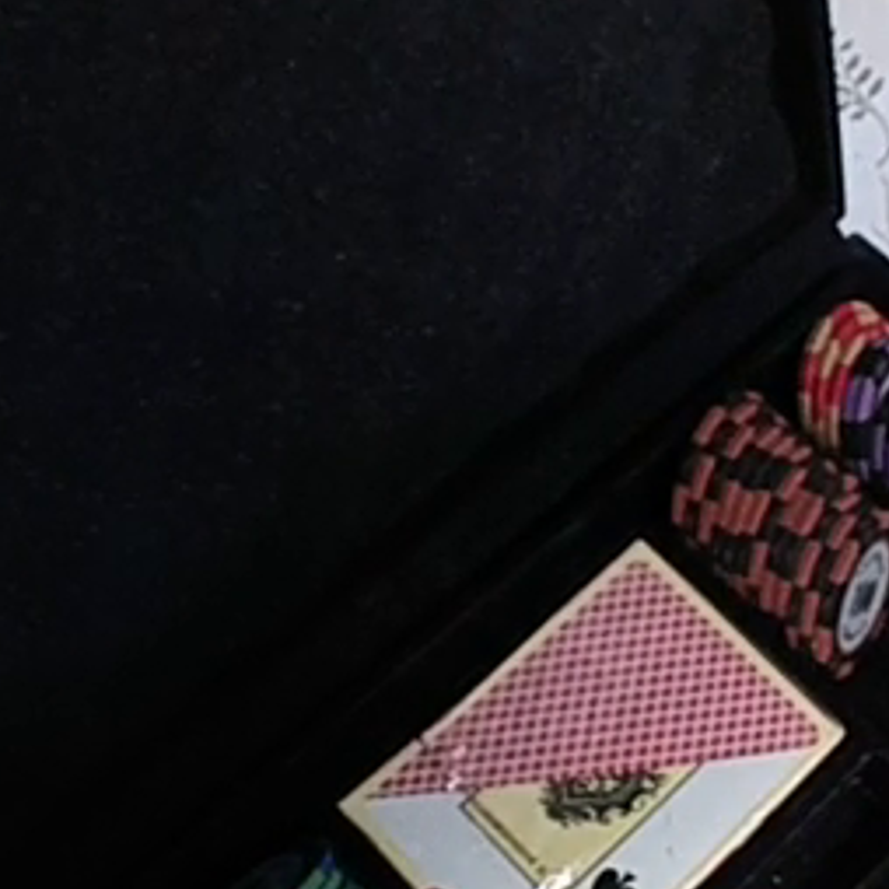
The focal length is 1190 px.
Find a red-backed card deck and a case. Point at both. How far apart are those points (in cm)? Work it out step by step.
Red-backed card deck: at (638, 736), depth ≈ 24.9 cm
Case: at (33, 271), depth ≈ 17.4 cm
Offset across the image ≈ 13.3 cm
Depth offset = 24.9 - 17.4 = 7.5 cm
Distance = √(offset across the image² + depth offset²) = √(13.3² + 7.5²) = 15.3 cm
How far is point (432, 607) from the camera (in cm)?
25.2
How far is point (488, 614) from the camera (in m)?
0.256
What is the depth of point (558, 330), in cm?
25.9
